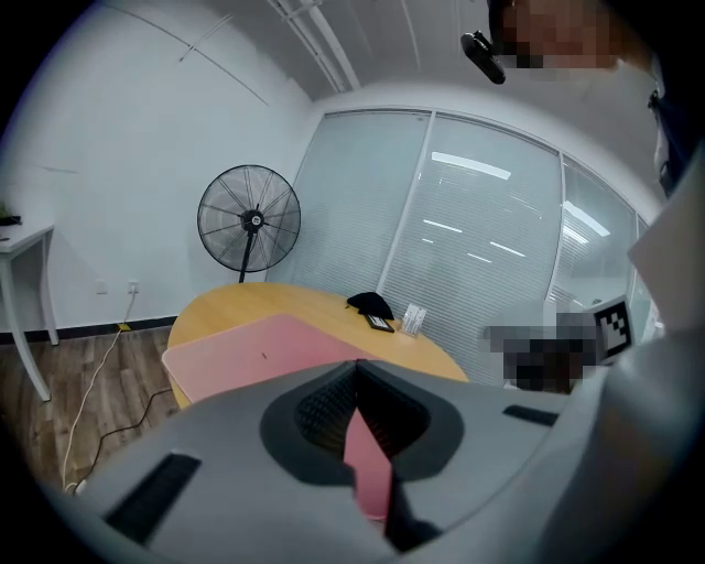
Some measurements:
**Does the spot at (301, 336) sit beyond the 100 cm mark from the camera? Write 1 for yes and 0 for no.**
0

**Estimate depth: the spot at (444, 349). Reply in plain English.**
Approximately 93.8 cm.

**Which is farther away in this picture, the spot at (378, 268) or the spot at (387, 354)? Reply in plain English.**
the spot at (378, 268)

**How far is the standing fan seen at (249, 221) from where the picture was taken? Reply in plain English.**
Roughly 99.9 cm from the viewpoint.

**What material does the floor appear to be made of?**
Wood or wood-look planks

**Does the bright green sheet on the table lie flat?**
The sheet lying flat on the table is pink, not bright green.

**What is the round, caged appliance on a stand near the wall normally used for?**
Circulating air for cooling

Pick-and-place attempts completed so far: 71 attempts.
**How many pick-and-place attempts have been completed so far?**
A total of 71 attempts have been completed so far.

